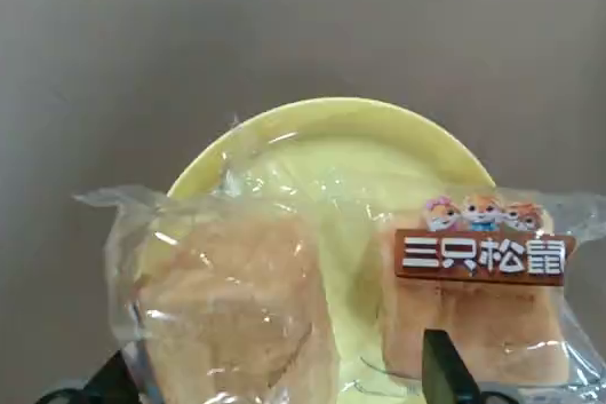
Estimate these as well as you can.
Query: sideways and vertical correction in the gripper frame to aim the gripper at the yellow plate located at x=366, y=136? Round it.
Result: 1 in right / 3 in up
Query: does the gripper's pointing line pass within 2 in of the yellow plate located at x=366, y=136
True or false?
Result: false
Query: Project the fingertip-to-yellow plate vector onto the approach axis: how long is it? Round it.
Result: about 3 in
